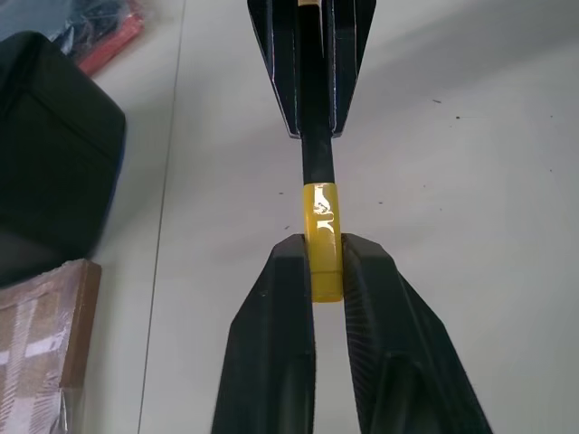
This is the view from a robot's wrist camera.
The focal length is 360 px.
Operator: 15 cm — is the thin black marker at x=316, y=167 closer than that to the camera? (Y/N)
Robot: Y
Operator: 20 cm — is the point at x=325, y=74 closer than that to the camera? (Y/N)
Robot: Y
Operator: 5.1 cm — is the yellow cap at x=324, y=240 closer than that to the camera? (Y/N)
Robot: N
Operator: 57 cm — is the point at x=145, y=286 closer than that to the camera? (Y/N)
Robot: Y
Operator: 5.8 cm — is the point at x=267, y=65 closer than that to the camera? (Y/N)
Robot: N
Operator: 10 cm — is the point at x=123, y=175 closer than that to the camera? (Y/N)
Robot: N
